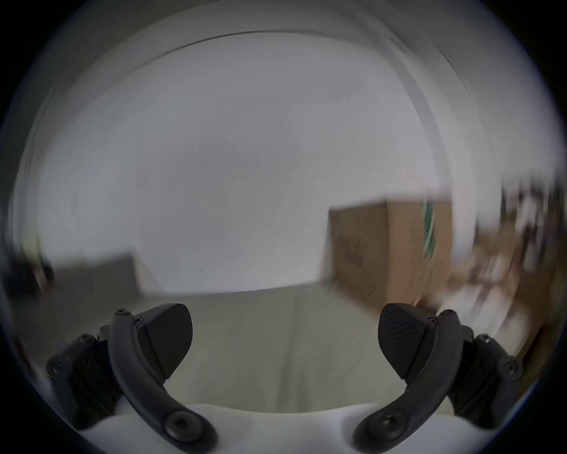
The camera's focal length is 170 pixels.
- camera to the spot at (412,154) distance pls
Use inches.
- About 45.6 in
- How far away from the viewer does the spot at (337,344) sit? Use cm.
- About 53.0 cm
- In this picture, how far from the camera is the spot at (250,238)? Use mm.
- About 1085 mm
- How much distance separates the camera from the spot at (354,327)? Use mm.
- About 636 mm
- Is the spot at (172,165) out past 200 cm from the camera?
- No
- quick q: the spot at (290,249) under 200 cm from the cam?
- Yes
